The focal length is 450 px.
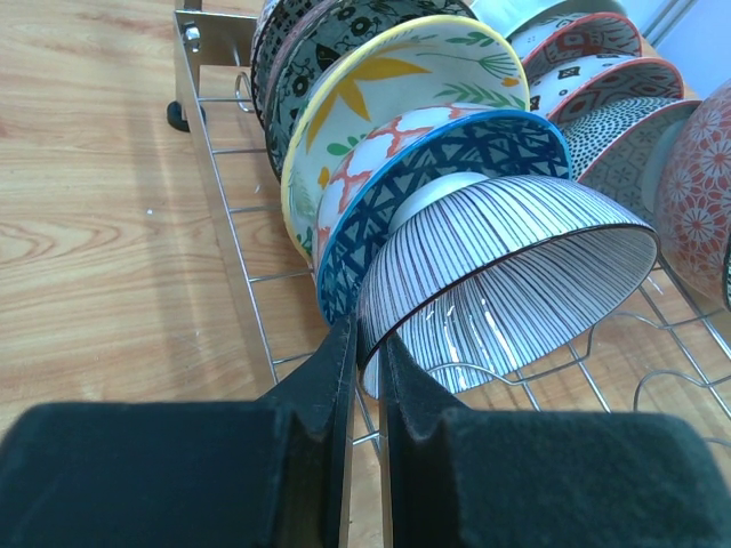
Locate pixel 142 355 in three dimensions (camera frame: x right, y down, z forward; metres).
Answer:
(-0.106, 0.036, 0.205)

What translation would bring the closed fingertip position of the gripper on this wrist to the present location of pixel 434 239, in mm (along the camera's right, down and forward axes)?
(19, -30, -17)

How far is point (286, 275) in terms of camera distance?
0.25 metres

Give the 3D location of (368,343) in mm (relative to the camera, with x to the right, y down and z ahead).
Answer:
(-1, 19, 134)

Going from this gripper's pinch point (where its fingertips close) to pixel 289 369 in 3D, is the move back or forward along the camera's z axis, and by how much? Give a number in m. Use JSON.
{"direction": "forward", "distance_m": 0.076}

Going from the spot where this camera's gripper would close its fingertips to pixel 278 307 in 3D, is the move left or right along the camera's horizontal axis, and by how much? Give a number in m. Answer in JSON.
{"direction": "left", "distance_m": 0.050}

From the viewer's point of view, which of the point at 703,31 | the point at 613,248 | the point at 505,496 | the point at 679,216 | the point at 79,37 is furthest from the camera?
the point at 703,31

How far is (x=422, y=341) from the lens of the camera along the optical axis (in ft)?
0.60

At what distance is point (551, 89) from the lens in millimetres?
217

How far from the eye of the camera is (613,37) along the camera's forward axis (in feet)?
0.77

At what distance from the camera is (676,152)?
0.707 ft

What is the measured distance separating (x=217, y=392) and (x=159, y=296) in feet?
0.19

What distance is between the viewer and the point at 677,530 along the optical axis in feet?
0.10

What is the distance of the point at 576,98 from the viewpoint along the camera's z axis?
0.21m

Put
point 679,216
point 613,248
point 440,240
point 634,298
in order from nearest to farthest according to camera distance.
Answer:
point 440,240, point 613,248, point 679,216, point 634,298

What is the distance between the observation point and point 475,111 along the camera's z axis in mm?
141

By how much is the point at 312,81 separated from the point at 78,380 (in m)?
0.18

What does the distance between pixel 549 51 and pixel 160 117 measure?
0.769 feet

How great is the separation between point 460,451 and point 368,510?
0.19 meters

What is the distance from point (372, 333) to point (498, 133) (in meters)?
0.09

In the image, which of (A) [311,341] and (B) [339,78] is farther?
(A) [311,341]

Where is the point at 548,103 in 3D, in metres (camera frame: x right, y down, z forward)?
(0.085, -0.084, 0.213)

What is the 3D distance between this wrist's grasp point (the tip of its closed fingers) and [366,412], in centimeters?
8.9

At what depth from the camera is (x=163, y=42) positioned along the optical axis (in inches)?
12.67

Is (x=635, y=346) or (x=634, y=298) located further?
(x=634, y=298)

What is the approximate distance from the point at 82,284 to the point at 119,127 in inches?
4.39

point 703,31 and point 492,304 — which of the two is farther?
point 703,31
